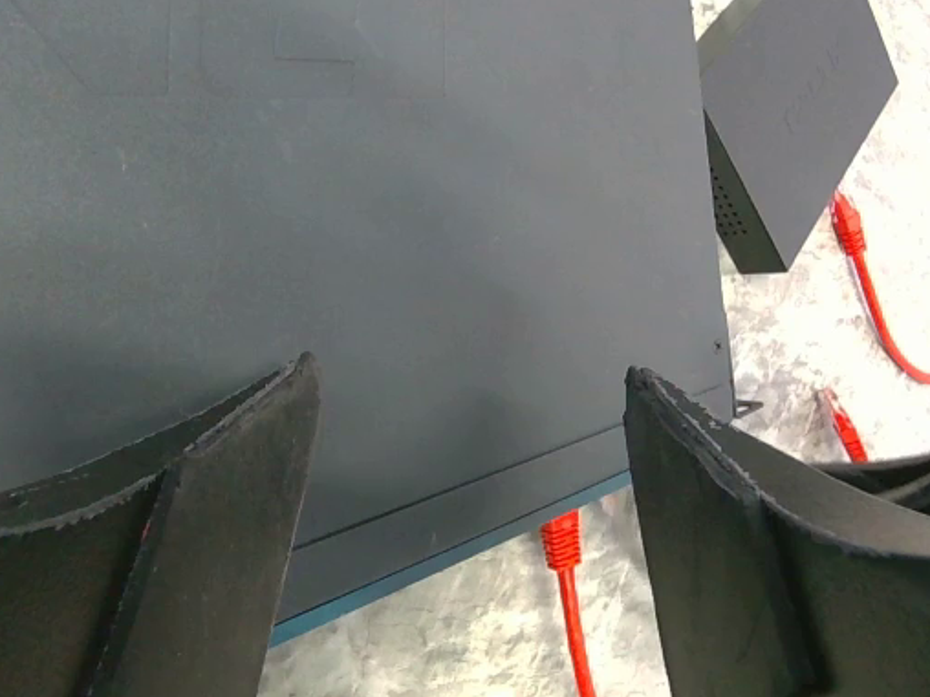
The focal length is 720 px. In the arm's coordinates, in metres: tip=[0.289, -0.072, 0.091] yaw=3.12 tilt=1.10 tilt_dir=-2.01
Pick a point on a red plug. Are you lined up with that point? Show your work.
Red plug: pixel (557, 542)
Going straight down, the gripper lands at: (381, 372)
Gap right in the picture ~ 0.081 m
Gap up in the picture ~ -0.059 m
Picture right, in the arm's axes = (cos(yaw), sin(yaw)) = (cos(3.12), sin(3.12)) = (-1.000, 0.022)
Picture up, in the arm's axes = (-sin(yaw), cos(yaw)) = (-0.022, -1.000)
Move = gap right * picture right + gap up * picture up = 0.081 * (-1.000, 0.022) + (-0.059) * (-0.022, -1.000) = (-0.080, 0.061) m
Goal = tip + move = (0.289, -0.072) + (-0.080, 0.061) = (0.209, -0.011) m
Distance to move = sqrt((-0.080)**2 + 0.061**2) = 0.101 m
Lined up (within 0.02 m)? 0.101 >= 0.02, so no
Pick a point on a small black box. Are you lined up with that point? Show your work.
Small black box: pixel (795, 88)
Going straight down, the gripper lands at: (381, 372)
Gap right in the picture ~ 0.216 m
Gap up in the picture ~ 0.128 m
Picture right, in the arm's axes = (cos(yaw), sin(yaw)) = (cos(3.12), sin(3.12)) = (-1.000, 0.022)
Picture up, in the arm's axes = (-sin(yaw), cos(yaw)) = (-0.022, -1.000)
Move = gap right * picture right + gap up * picture up = 0.216 * (-1.000, 0.022) + 0.128 * (-0.022, -1.000) = (-0.219, -0.123) m
Goal = tip + move = (0.289, -0.072) + (-0.219, -0.123) = (0.070, -0.195) m
Distance to move = sqrt((-0.219)**2 + (-0.123)**2) = 0.251 m
Lined up (within 0.02 m)? 0.251 >= 0.02, so no
